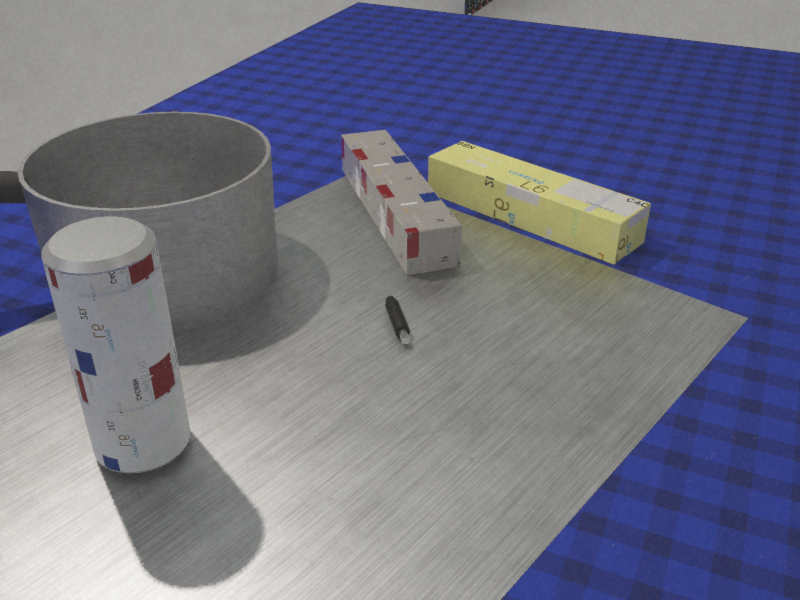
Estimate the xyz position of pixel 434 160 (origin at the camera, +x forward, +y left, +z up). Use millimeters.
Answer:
(728, -30, 122)

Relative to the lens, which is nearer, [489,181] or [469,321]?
[469,321]

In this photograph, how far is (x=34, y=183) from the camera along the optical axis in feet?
1.926

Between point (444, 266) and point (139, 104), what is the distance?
2285 mm

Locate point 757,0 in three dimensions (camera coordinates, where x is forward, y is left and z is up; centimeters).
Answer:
(381.9, -163.3, 136.8)

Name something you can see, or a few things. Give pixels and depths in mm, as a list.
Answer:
- can (119, 341): 406 mm
- box (401, 203): 651 mm

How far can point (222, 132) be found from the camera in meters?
0.651

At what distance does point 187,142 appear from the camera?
664 millimetres

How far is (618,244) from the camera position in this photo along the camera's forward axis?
0.637m

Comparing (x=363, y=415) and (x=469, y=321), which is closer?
(x=363, y=415)

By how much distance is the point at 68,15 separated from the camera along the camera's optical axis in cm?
357.4

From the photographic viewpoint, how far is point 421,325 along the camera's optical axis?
0.576 metres

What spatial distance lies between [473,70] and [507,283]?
1.652 ft

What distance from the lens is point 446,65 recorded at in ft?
3.480

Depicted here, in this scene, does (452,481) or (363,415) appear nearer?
(452,481)

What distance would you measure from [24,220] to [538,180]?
0.432 m

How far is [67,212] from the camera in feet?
1.705

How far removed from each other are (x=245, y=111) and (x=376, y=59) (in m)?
0.235
